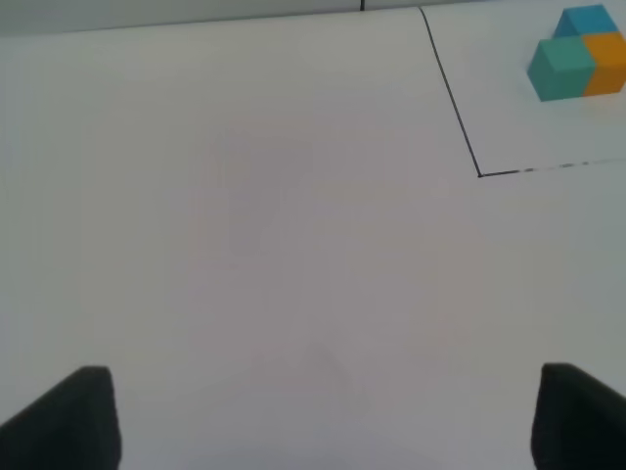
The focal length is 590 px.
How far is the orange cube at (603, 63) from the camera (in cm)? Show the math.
Real size ≈ 5.1 cm
Edge pixels: (603, 33), (604, 93)
Apparent size = √((604 - 603)² + (93 - 33)²) = 60 px
Distance from the camera = focal length · real size / apparent size = 590 · 5.1 / 60 = 50.1 cm
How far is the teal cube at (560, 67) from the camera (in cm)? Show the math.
Real size ≈ 5.7 cm
Edge pixels: (528, 72), (595, 63)
Apparent size = √((595 - 528)² + (72 - 63)²) = 68 px
Distance from the camera = focal length · real size / apparent size = 590 · 5.7 / 68 = 49.5 cm
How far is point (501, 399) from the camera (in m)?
0.395
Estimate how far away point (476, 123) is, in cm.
52.1
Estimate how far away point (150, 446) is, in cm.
38.0
